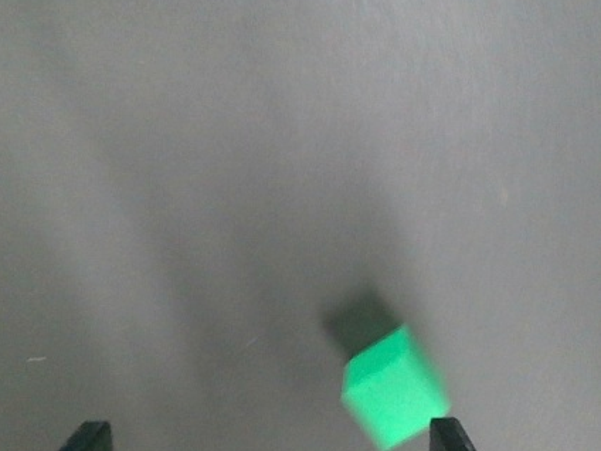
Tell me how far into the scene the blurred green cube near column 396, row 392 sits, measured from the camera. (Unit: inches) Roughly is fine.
10 in
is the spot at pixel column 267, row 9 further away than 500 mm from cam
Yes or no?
no
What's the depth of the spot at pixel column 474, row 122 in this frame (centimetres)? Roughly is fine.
25 cm
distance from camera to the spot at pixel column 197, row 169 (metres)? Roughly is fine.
0.27 m
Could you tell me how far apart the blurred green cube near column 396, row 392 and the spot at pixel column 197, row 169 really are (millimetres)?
144 mm
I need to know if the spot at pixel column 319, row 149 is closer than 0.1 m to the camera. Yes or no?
no
